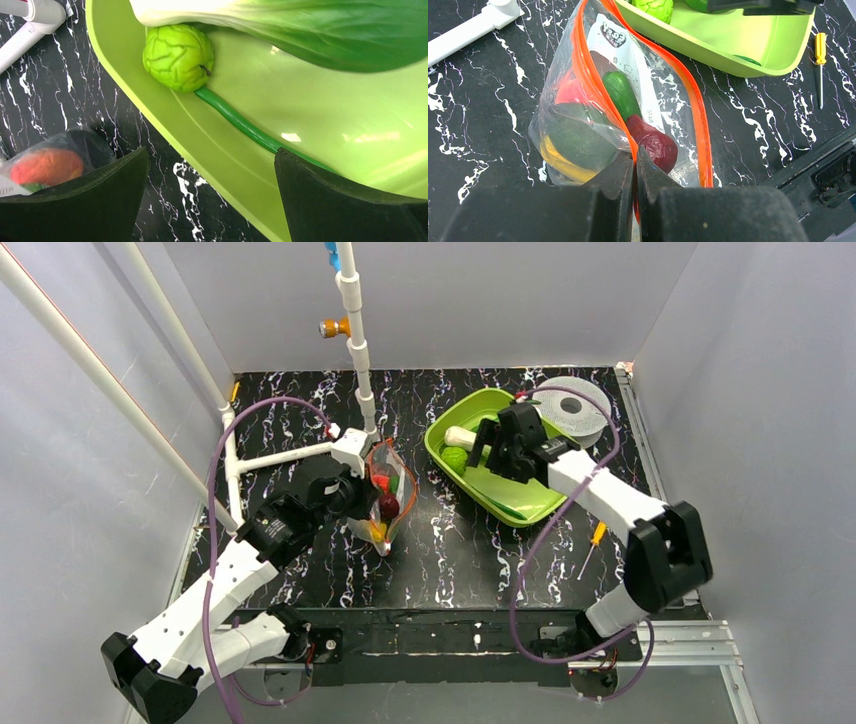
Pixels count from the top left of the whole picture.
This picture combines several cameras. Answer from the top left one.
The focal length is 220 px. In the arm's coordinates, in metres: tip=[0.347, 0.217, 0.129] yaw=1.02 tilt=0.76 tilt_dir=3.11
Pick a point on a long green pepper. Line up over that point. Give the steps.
Long green pepper: at (237, 123)
Where the gripper would land: (250, 121)
Offset right in the image ≈ -0.013 m
Offset up in the image ≈ -0.002 m
Image right, in the arm's axes = (cos(yaw), sin(yaw)) = (cos(1.02), sin(1.02)) = (0.523, 0.852)
Image up, in the arm's axes = (-sin(yaw), cos(yaw)) = (-0.852, 0.523)
Move = offset right × image right + offset up × image up = -0.013 × (0.523, 0.852) + (-0.002) × (-0.852, 0.523) = (-0.005, -0.012) m
Target = tip + move = (0.347, 0.217) + (-0.005, -0.012) = (0.342, 0.205) m
Length of the move = √((-0.005)² + (-0.012)²) = 0.013 m
Lined up already (within 0.02 m)? 0.013 < 0.02, so yes
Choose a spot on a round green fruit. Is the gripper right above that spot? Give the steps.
Round green fruit: at (178, 57)
Where the gripper would land: (250, 121)
Offset right in the image ≈ -0.052 m
Offset up in the image ≈ 0.065 m
Image right, in the arm's axes = (cos(yaw), sin(yaw)) = (cos(1.02), sin(1.02)) = (0.523, 0.852)
Image up, in the arm's axes = (-sin(yaw), cos(yaw)) = (-0.852, 0.523)
Move = offset right × image right + offset up × image up = -0.052 × (0.523, 0.852) + 0.065 × (-0.852, 0.523) = (-0.083, -0.010) m
Target = tip + move = (0.347, 0.217) + (-0.083, -0.010) = (0.264, 0.207) m
Length of the move = √((-0.083)² + (-0.010)²) = 0.084 m
Lined up (within 0.02 m)? 0.084 ≥ 0.02, so no
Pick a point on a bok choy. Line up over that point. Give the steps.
Bok choy: at (303, 25)
Where the gripper would land: (250, 121)
Offset right in the image ≈ 0.049 m
Offset up in the image ≈ 0.086 m
Image right, in the arm's axes = (cos(yaw), sin(yaw)) = (cos(1.02), sin(1.02)) = (0.523, 0.852)
Image up, in the arm's axes = (-sin(yaw), cos(yaw)) = (-0.852, 0.523)
Move = offset right × image right + offset up × image up = 0.049 × (0.523, 0.852) + 0.086 × (-0.852, 0.523) = (-0.048, 0.087) m
Target = tip + move = (0.347, 0.217) + (-0.048, 0.087) = (0.299, 0.304) m
Length of the move = √((-0.048)² + 0.087²) = 0.099 m
Lined up already (within 0.02 m)? 0.099 ≥ 0.02, so no
